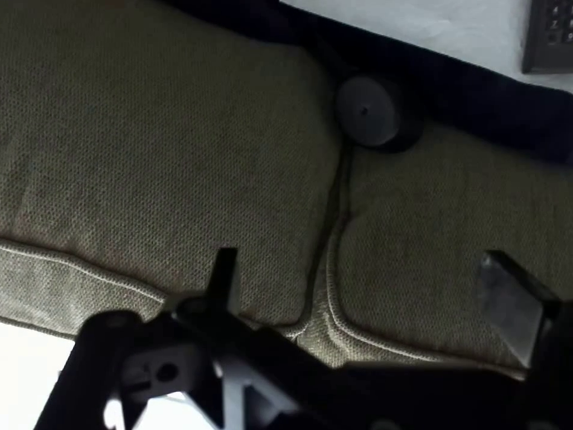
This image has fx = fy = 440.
Query: How far does the camera sit from the spot at pixel (518, 394)?
a: 54.6 centimeters b: 28.6 centimeters c: 15.0 centimeters d: 7.8 centimeters
Result: d
Query: depth of the spot at pixel (43, 20)
a: 36.0 centimeters b: 145.3 centimeters c: 72.3 centimeters
Result: a
Query: Which is more close to camera, the spot at pixel (376, 75) or the spot at pixel (5, 162)?
a: the spot at pixel (376, 75) b: the spot at pixel (5, 162)
Result: b
